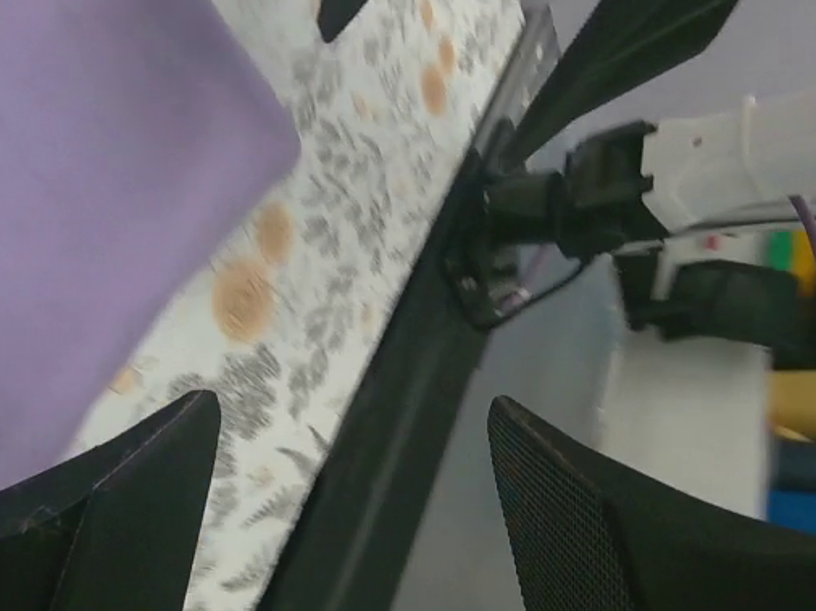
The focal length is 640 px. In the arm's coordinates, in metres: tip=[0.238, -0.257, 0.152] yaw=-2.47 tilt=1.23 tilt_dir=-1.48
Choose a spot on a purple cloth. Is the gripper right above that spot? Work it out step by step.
Purple cloth: at (66, 129)
Where the gripper would land: (29, 382)
Error right in the picture ≈ 0.008 m
Error up in the picture ≈ 0.092 m
Picture right, in the arm's axes = (cos(yaw), sin(yaw)) = (cos(-2.47), sin(-2.47)) = (-0.783, -0.622)
Picture up, in the arm's axes = (-sin(yaw), cos(yaw)) = (0.622, -0.783)
Move = error right · picture right + error up · picture up = 0.008 · (-0.783, -0.622) + 0.092 · (0.622, -0.783) = (0.051, -0.077) m
Goal = tip + move = (0.238, -0.257) + (0.051, -0.077) = (0.289, -0.334) m
Length of the move = √(0.051² + (-0.077)²) = 0.092 m
Lined up (within 0.02 m)? 0.092 ≥ 0.02, so no
